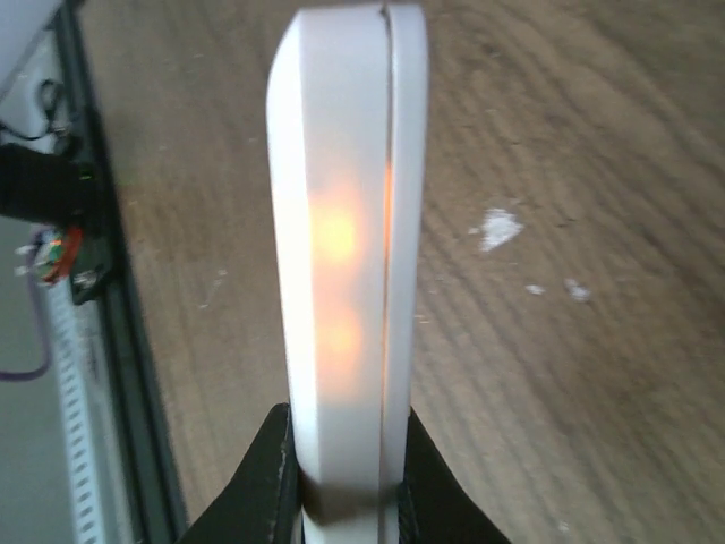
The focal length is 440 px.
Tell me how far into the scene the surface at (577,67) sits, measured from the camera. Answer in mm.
193 mm.
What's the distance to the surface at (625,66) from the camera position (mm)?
182 mm.
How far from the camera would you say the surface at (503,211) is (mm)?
201 mm.
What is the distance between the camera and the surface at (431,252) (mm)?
217 mm.
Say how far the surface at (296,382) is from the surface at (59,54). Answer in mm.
620 mm.
